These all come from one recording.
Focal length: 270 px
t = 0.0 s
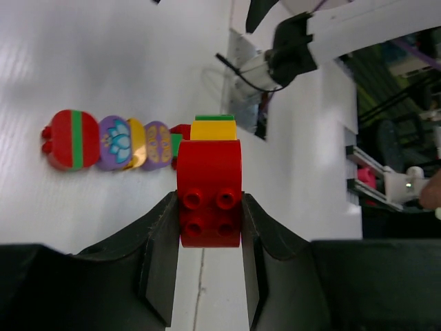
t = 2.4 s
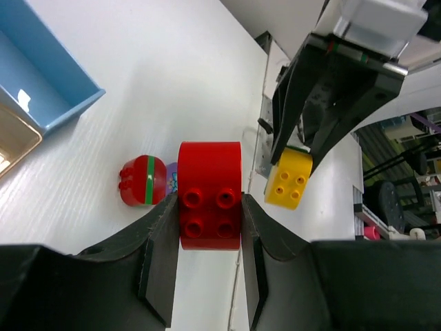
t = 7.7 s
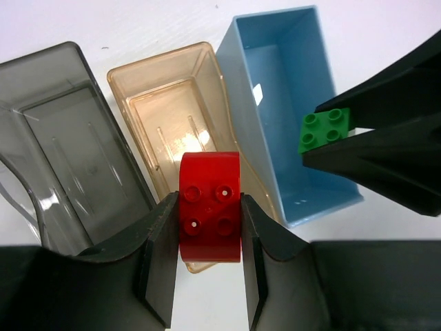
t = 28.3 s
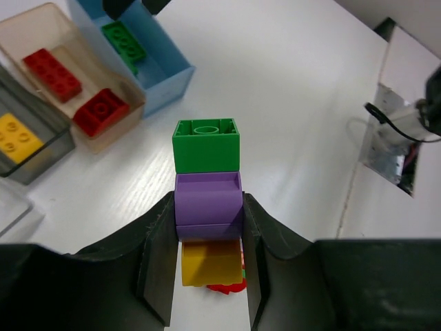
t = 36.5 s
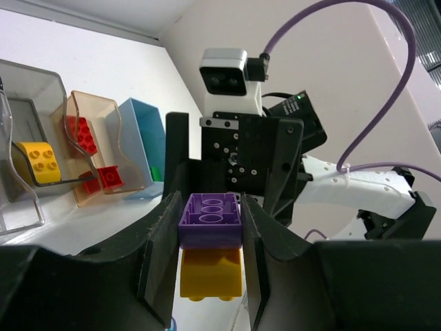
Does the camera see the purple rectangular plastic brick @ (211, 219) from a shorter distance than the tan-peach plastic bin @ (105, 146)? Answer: yes
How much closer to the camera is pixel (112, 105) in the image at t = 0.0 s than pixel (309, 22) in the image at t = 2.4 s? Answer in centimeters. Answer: 31.4 centimeters
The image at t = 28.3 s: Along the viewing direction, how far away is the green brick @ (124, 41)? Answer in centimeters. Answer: roughly 38.7 centimeters
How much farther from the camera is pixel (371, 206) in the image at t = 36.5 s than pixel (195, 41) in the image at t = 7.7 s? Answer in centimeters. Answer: 14.8 centimeters
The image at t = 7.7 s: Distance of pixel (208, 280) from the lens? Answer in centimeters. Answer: roughly 26.7 centimeters
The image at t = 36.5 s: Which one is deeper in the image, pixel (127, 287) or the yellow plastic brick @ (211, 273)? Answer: the yellow plastic brick @ (211, 273)
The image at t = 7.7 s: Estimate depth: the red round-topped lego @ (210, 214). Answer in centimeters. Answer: roughly 13.5 centimeters
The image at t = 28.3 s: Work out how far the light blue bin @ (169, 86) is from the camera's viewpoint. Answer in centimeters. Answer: roughly 33.7 centimeters
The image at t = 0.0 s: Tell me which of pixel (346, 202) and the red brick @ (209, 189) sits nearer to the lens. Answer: the red brick @ (209, 189)
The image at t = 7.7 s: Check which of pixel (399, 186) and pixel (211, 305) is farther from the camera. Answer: pixel (211, 305)
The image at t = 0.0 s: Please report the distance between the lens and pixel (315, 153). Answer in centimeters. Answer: roughly 70.0 centimeters
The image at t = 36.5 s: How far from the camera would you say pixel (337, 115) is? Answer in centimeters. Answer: roughly 79.1 centimeters
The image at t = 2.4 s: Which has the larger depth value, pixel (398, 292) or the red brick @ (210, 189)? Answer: the red brick @ (210, 189)
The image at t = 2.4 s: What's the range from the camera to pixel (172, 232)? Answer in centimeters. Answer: roughly 11.8 centimeters
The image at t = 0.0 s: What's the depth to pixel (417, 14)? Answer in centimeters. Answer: roughly 32.6 centimeters
